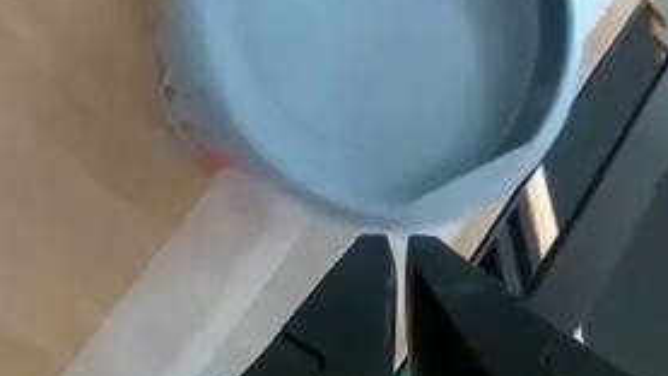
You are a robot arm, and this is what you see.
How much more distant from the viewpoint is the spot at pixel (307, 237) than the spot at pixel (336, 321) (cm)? 6.6
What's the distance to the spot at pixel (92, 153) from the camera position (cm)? 13.2
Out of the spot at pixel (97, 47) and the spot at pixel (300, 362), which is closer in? spot at pixel (300, 362)
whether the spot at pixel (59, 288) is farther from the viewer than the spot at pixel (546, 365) Yes.
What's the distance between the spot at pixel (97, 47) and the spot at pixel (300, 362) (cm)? 8.2
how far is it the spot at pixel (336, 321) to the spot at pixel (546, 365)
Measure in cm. 2.1
